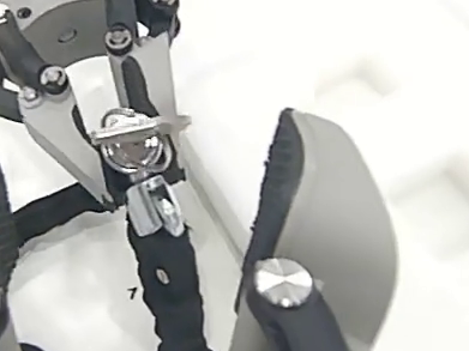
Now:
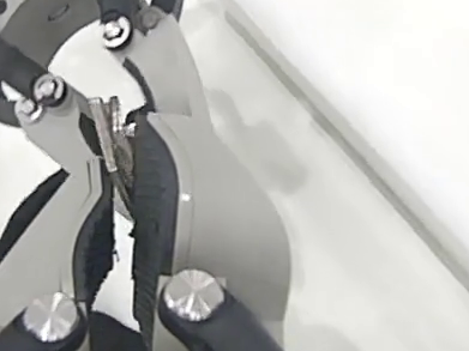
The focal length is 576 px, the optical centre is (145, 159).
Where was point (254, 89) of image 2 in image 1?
hidden
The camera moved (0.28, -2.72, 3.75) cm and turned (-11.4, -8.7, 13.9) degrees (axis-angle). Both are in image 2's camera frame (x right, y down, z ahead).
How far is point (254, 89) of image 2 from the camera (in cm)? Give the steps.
Match in image 1: hidden, so can't triangulate
Depth ≈ 31.8 cm
